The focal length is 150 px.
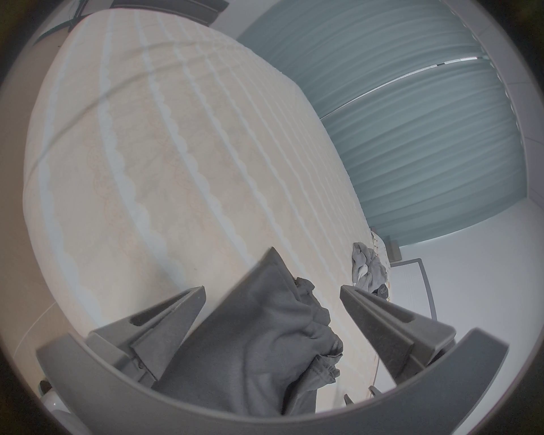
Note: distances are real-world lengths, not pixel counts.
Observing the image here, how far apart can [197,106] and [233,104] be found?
9.1 centimetres

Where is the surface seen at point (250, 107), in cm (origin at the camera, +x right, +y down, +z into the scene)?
(-4.7, -25.3, 28.7)

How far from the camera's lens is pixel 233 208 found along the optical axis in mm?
184

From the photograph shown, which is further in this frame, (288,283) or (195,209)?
(288,283)

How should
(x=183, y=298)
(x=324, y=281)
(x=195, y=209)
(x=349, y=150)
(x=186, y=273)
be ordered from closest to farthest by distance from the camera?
(x=183, y=298) < (x=186, y=273) < (x=195, y=209) < (x=324, y=281) < (x=349, y=150)

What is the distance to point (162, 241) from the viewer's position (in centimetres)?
11.2

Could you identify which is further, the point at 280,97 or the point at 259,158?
the point at 280,97

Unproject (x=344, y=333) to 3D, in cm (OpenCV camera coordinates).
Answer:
(20.8, 32.9, 32.4)

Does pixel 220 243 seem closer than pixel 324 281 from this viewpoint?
Yes

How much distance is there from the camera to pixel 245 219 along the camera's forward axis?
0.635 ft

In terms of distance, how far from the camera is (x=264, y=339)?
13.9 cm

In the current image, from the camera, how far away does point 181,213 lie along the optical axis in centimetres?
13.3

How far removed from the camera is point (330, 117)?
123.9cm

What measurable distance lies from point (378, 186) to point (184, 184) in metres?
1.710

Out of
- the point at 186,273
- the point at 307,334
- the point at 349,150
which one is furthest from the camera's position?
the point at 349,150

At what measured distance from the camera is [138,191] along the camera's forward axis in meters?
0.105

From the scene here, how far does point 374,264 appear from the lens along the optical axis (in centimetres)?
51.1

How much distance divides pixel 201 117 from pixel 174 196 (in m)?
0.137

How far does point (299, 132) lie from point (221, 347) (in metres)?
0.584

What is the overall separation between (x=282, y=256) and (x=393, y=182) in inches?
64.14

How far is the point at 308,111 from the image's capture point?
0.821 metres

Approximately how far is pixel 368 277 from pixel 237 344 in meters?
0.533

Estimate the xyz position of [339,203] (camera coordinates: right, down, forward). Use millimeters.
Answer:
(285, -59, 578)
